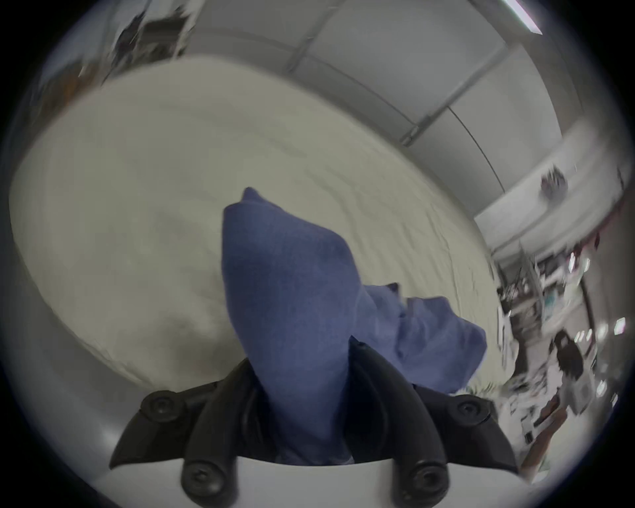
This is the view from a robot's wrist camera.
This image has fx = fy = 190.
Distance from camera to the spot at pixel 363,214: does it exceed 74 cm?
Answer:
No.
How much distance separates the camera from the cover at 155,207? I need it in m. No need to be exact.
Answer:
Roughly 0.15 m.
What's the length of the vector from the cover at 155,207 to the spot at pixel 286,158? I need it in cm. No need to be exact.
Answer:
approx 21 cm
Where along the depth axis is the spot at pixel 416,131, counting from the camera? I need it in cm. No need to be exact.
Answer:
The spot at pixel 416,131 sits about 110 cm away.
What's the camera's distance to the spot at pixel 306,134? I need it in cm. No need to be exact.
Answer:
It's 36 cm away.
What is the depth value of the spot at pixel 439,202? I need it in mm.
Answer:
Roughly 602 mm.
